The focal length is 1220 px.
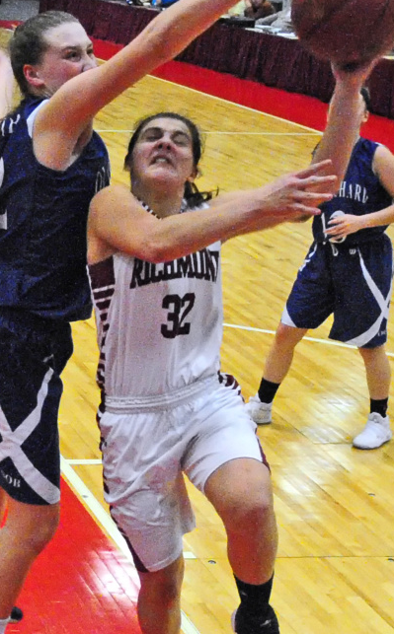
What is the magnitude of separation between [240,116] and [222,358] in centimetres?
875

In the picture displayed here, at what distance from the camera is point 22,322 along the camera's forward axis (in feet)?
10.4

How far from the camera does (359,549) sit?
469 centimetres

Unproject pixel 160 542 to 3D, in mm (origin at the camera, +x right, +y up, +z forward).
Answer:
(-90, -558, 3004)

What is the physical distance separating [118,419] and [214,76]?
15.7 meters

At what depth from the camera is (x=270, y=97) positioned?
16516 millimetres

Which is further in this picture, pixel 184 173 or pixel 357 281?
pixel 357 281

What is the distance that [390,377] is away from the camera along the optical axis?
6.11m

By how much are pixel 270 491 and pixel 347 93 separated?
0.98 metres

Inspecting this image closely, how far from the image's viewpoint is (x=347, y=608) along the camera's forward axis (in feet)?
13.9

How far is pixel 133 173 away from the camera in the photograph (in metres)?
3.00

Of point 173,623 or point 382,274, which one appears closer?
point 173,623

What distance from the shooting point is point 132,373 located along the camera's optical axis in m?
2.98

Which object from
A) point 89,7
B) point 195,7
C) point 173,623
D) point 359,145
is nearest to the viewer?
point 195,7

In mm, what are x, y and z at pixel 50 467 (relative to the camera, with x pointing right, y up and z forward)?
(-383, -396, 3191)

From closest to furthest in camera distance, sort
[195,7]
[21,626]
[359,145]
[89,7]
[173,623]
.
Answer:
[195,7] → [173,623] → [21,626] → [359,145] → [89,7]

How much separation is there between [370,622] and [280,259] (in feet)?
16.2

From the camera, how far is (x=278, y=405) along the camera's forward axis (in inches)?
242

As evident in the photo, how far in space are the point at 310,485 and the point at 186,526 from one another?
2200 mm

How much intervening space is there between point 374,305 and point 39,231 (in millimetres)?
2678

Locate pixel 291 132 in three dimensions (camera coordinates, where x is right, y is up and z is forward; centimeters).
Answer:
(109, 212, 1411)

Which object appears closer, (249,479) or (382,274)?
(249,479)

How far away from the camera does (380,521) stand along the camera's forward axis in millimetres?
4963
